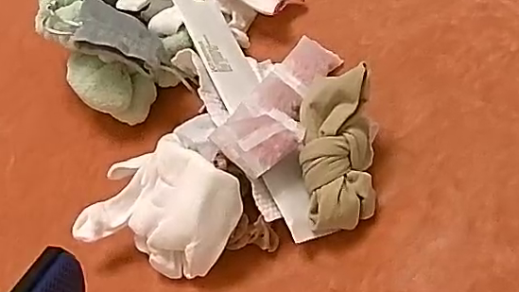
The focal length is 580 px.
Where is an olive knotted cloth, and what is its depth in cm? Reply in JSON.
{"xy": [337, 157], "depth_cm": 37.2}
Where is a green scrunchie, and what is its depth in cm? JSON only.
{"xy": [111, 87], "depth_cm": 43.1}
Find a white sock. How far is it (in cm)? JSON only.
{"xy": [183, 214], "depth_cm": 34.2}
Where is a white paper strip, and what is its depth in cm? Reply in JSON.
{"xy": [221, 53], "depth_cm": 43.5}
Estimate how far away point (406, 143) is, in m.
0.425
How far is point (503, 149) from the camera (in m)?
0.410
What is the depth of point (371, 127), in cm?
41.8
